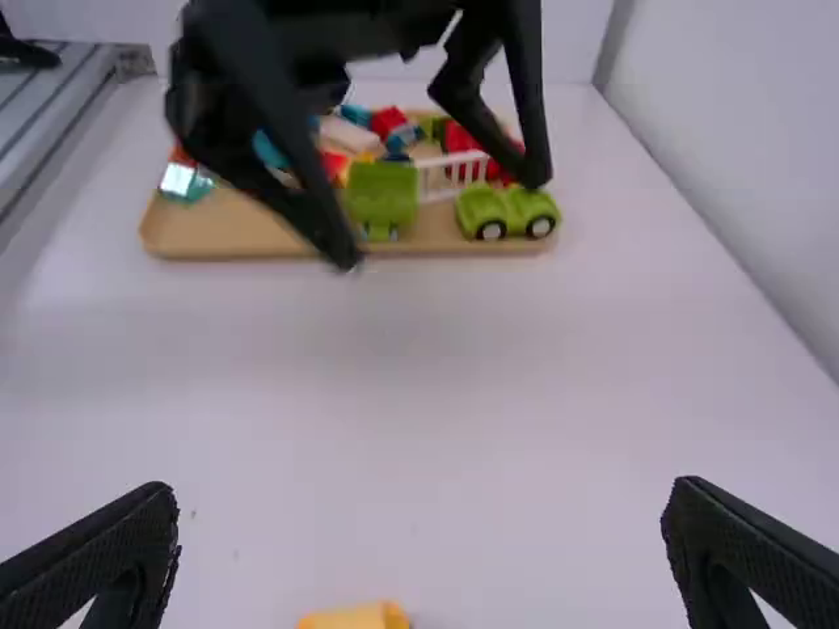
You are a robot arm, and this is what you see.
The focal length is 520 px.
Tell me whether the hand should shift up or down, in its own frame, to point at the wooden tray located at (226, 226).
down

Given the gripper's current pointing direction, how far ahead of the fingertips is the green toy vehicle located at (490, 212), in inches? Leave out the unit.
15

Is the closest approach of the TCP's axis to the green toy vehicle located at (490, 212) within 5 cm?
no

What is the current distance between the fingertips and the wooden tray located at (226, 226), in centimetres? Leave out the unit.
44

